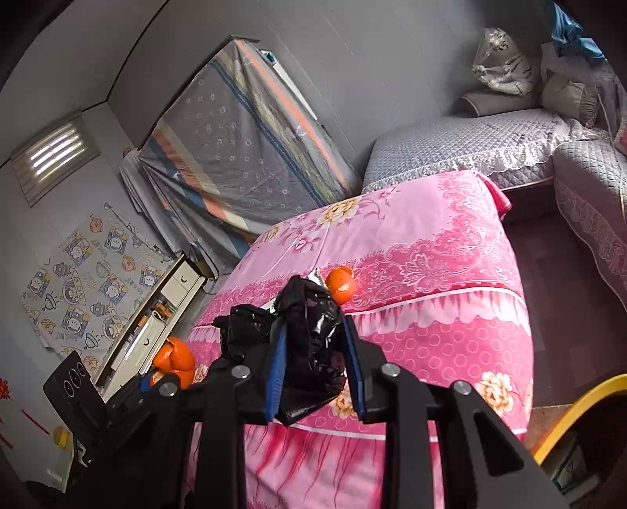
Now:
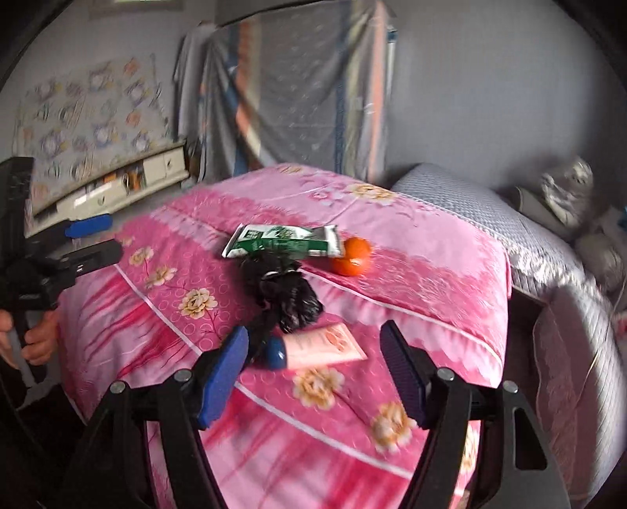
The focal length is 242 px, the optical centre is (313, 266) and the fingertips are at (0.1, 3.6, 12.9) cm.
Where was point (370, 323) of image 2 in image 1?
[371, 332]
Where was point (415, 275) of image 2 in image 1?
[395, 266]
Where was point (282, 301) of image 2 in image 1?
[303, 349]
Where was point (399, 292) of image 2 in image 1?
[387, 291]
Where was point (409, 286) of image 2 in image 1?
[393, 280]
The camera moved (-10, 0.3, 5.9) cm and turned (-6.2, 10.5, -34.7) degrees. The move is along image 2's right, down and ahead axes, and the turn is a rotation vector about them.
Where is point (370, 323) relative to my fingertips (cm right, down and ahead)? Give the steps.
Match in image 1: (371, 332)
Lens distortion: small
With the camera's turn undone = (371, 332) rotated by (6.2, -10.5, 34.7) degrees = (289, 313)
Parallax in x = 289 − 370 = -81 px
Pixels from centre = 289 − 313 = -24 px
Depth = (focal length × move right − pixels from centre × move ahead) ÷ parallax = (242 × (-10) − (-24) × 5.9) ÷ (-81) = (-2420 − (-141.6)) ÷ (-81) = -2278.4 ÷ (-81) = 28.1 cm
Right of the camera ≈ 6.9 cm
Down from the camera ≈ 7.0 cm
Offset = (right, down, depth) − fingertips = (6.9, 7.0, 28.1) − (0.1, 3.6, 12.9) = (6.8, 3.4, 15.2) cm
Between the fingers? no
